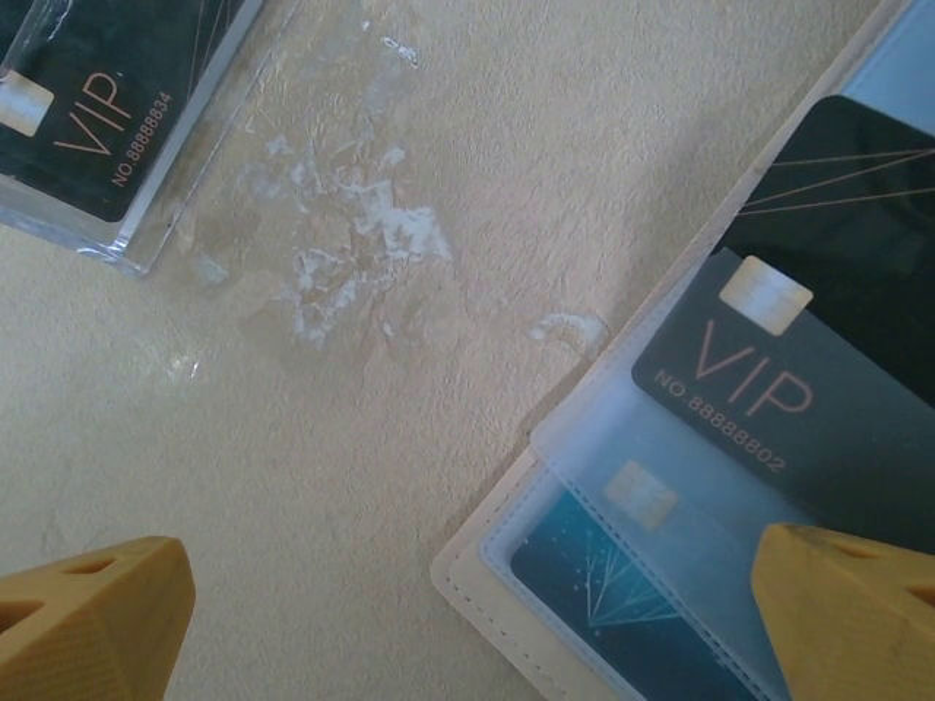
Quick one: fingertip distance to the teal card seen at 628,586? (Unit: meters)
The gap between the jaw tips and the teal card seen at 628,586 is about 0.033m.
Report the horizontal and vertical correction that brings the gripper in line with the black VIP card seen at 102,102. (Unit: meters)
To face the black VIP card seen at 102,102 head-on, the hand should translate 0.082m to the left and 0.066m up.
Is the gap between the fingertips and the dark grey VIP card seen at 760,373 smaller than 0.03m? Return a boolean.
False
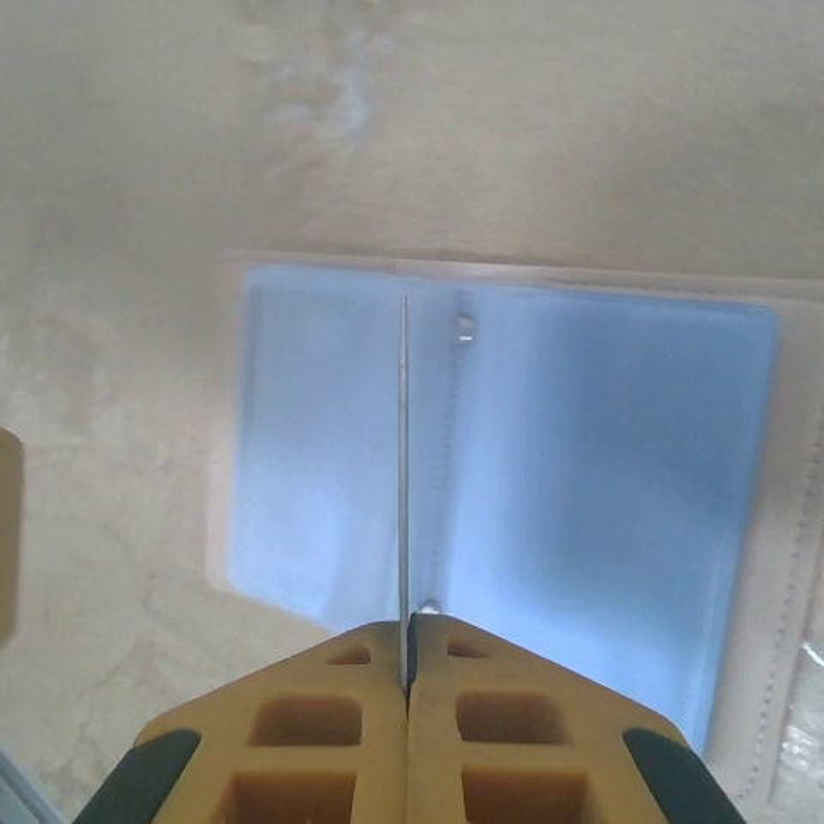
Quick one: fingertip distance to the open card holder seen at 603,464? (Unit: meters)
The gap between the jaw tips and the open card holder seen at 603,464 is about 0.067m.
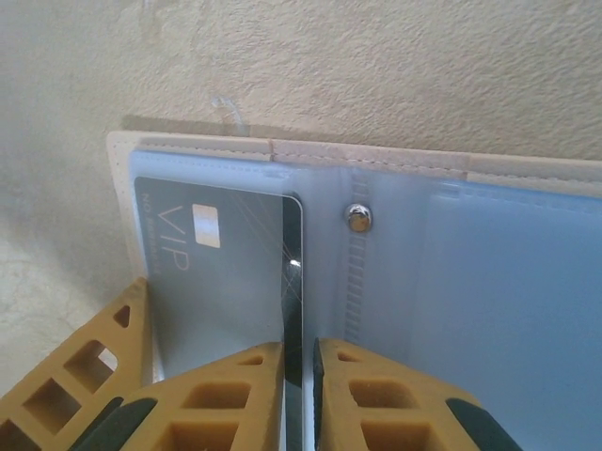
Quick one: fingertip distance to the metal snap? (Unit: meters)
The gap between the jaw tips and the metal snap is about 0.039m.
